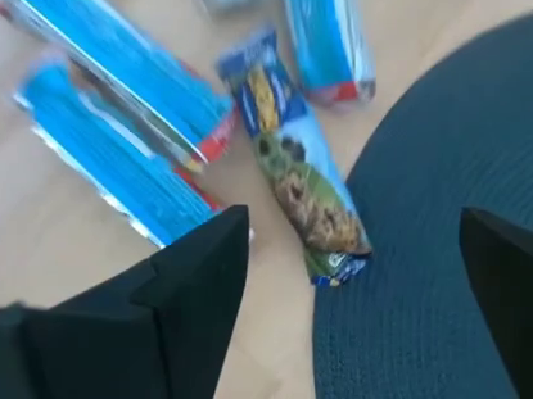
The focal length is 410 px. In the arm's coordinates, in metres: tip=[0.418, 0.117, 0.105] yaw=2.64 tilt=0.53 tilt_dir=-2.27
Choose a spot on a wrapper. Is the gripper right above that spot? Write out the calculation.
Wrapper: at (293, 154)
Going straight down, the gripper lands at: (316, 235)
Gap right in the image ≈ -0.011 m
Gap up in the image ≈ 0.039 m
Image right, in the arm's axes = (cos(yaw), sin(yaw)) = (cos(2.64), sin(2.64)) = (-0.877, 0.481)
Image up, in the arm's axes = (-sin(yaw), cos(yaw)) = (-0.481, -0.877)
Move = gap right × image right + gap up × image up = -0.011 × (-0.877, 0.481) + 0.039 × (-0.481, -0.877) = (-0.009, -0.039) m
New position = tip + move = (0.418, 0.117) + (-0.009, -0.039) = (0.409, 0.078) m
Distance to move = √((-0.009)² + (-0.039)²) = 0.040 m
Lined up (within 0.02 m)? 0.040 ≥ 0.02, so no
